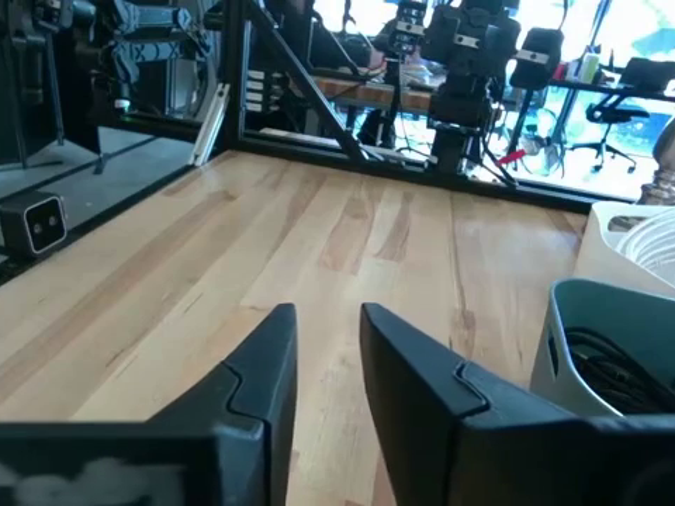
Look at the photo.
Operator: How much farther into the scene does the point at (x=609, y=328) lie than the point at (x=439, y=352)?
A: 93.3 centimetres
B: 48.7 centimetres
C: 13.3 centimetres
D: 25.4 centimetres
Robot: D
Operator: How much farther into the scene does the point at (x=634, y=137) lie than the point at (x=506, y=333)?
A: 693.7 centimetres
B: 326.6 centimetres
C: 153.8 centimetres
D: 1473.6 centimetres
Robot: B
Operator: If I'm looking through this camera, how far away is the point at (x=191, y=108)?
A: 185.9 centimetres
B: 85.3 centimetres
Robot: B
Operator: Give the depth of the point at (x=457, y=315) relative to the camera.
A: 194.3 centimetres
B: 90.1 centimetres
C: 419.0 centimetres
D: 41.8 centimetres
Robot: D
Operator: Please report the distance between the lens and the point at (x=284, y=142).
A: 42.4 centimetres
B: 22.8 centimetres
C: 146.5 centimetres
D: 78.8 centimetres
Robot: D
